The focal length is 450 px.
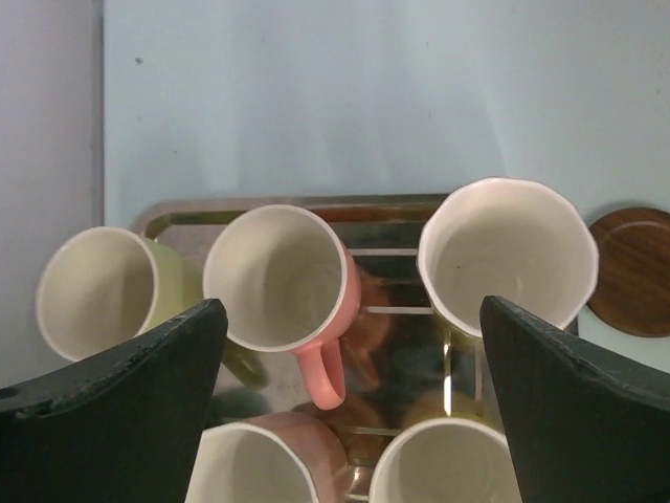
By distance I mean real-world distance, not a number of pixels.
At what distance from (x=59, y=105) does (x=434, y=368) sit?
1.411ft

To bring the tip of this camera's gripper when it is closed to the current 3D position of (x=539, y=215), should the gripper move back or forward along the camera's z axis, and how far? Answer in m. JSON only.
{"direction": "forward", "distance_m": 0.077}

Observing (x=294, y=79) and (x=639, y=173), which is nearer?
(x=639, y=173)

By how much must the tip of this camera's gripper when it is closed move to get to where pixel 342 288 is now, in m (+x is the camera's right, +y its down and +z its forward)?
(-0.001, 0.000, 0.087)

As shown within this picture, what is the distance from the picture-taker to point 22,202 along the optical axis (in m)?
0.392

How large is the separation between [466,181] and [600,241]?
103mm

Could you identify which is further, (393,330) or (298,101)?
(298,101)

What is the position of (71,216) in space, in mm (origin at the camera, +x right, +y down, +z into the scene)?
(-250, -33, 439)

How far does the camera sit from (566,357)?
0.293ft

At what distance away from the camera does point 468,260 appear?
0.318m

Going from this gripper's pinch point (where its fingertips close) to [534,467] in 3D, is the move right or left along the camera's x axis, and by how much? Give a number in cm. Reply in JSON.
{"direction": "right", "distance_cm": 4.2}

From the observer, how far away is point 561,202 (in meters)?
0.210

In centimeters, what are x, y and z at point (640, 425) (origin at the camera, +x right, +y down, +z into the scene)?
(4.5, 2.6, 6.4)

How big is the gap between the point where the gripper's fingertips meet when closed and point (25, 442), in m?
0.099

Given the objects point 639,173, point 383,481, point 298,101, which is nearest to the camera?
point 383,481

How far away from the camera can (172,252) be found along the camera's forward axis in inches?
11.83

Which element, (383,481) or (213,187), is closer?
(383,481)

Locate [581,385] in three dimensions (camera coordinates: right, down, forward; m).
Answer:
(0.046, 0.025, 0.081)

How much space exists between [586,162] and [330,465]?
0.275 meters

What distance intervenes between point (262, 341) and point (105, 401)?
18.0cm

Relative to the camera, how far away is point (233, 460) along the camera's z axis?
0.289m

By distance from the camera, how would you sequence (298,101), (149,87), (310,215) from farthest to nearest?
(149,87) > (298,101) > (310,215)

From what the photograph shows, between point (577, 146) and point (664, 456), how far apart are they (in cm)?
32.0

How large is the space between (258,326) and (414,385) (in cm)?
11.7

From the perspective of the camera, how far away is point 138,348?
0.101 m

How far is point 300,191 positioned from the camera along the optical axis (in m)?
0.370

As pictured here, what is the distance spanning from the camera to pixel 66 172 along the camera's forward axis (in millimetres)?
444
